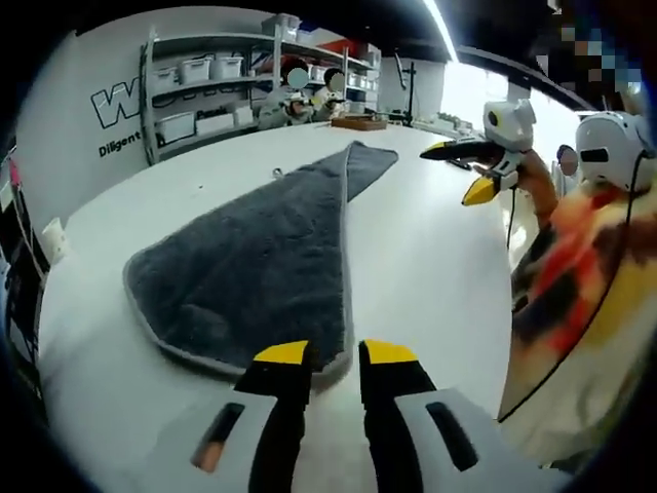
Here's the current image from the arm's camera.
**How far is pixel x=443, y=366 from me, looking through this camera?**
Roughly 14.5 centimeters from the viewpoint.

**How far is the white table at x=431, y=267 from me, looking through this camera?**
Roughly 24.3 centimeters from the viewpoint.

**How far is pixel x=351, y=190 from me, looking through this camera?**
Roughly 38.7 centimeters from the viewpoint.

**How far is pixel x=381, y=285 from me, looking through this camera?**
Roughly 22.0 centimeters from the viewpoint.

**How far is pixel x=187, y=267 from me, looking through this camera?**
Roughly 20.4 centimeters from the viewpoint.

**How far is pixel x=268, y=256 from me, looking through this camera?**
Roughly 22.8 centimeters from the viewpoint.

